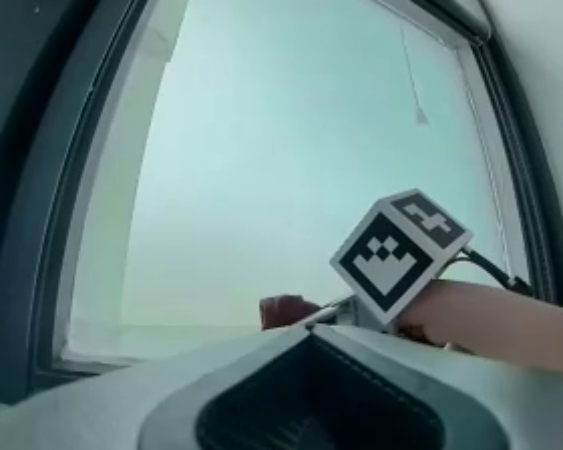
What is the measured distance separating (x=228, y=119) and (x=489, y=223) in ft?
1.916

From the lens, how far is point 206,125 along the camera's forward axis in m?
0.349

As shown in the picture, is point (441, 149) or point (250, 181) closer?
point (250, 181)

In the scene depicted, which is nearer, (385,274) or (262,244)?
(385,274)

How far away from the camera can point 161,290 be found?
296mm

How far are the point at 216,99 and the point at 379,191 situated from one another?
274mm

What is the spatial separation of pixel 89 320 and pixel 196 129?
0.235m

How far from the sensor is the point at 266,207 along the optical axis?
363 mm

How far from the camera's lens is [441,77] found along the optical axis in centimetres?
63.1

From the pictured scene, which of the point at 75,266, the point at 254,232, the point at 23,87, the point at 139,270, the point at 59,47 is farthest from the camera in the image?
the point at 254,232

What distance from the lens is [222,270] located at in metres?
0.327

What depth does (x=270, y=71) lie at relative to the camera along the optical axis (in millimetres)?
408

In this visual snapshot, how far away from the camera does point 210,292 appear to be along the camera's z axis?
31.7cm

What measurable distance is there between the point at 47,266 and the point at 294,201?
27.2 centimetres

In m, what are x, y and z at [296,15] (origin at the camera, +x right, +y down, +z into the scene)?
(0.024, -0.371, 0.459)

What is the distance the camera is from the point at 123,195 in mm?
295

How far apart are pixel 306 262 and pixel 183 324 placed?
0.518 ft

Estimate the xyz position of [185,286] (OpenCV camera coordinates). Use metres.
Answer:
(-0.098, 0.064, 0.307)

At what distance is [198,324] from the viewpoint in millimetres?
305

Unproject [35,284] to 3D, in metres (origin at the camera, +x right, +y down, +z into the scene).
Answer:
(-0.177, 0.047, 0.188)

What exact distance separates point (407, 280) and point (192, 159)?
0.258 m

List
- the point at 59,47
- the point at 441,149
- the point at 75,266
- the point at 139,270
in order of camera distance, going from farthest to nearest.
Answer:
the point at 441,149 > the point at 139,270 > the point at 75,266 > the point at 59,47
